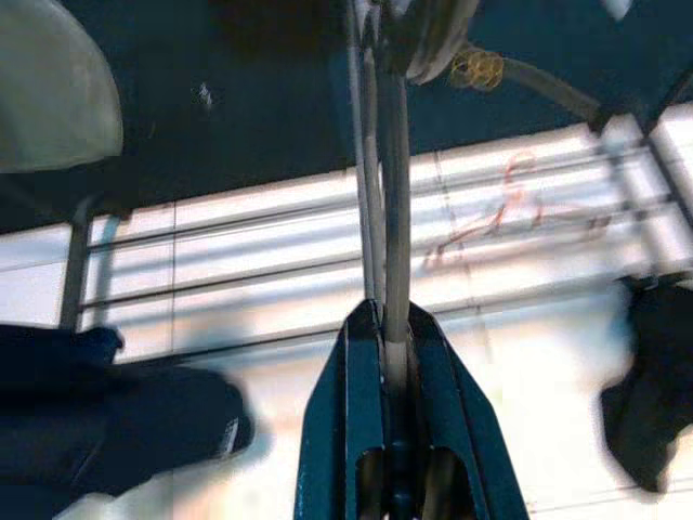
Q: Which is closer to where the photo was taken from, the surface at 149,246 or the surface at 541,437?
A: The surface at 541,437, it seems.
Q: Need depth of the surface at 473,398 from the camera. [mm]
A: 77 mm from the camera.
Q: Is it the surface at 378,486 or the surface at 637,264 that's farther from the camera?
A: It would be the surface at 637,264.
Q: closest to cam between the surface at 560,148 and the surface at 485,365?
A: The surface at 485,365, I think.
